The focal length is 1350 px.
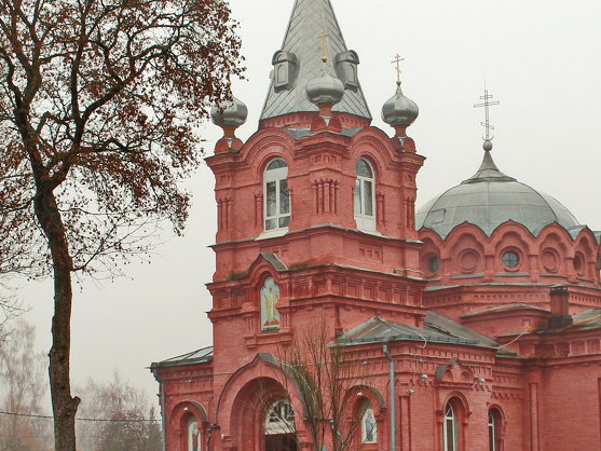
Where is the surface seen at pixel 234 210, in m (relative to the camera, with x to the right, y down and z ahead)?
(-1.99, -0.44, 40.81)

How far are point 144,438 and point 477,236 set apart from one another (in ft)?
102

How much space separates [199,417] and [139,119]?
17.9 meters

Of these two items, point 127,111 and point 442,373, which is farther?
point 442,373

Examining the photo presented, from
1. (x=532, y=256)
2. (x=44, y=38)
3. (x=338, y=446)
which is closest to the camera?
(x=44, y=38)

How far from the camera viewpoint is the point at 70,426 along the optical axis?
80.0ft

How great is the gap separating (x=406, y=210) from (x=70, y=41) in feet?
60.0

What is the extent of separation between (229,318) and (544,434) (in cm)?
1039

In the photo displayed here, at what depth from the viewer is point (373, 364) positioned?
36654 millimetres

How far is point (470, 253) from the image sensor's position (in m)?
46.5

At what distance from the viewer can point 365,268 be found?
1539 inches

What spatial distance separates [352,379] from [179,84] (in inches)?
533

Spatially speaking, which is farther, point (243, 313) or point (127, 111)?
point (243, 313)

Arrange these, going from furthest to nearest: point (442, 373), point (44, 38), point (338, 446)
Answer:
point (442, 373) → point (338, 446) → point (44, 38)

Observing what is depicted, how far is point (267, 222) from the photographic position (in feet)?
132

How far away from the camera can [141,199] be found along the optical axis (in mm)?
25444

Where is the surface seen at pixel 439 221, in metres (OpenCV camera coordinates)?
(4.98, -0.13, 47.99)

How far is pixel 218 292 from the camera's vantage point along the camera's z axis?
4053 cm

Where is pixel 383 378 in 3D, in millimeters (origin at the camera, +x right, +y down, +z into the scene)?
(2257, 4145, 36457)

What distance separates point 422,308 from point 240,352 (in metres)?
5.71

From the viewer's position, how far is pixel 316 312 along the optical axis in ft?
124

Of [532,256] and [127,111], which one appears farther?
[532,256]

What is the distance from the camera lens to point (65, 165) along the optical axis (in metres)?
24.4
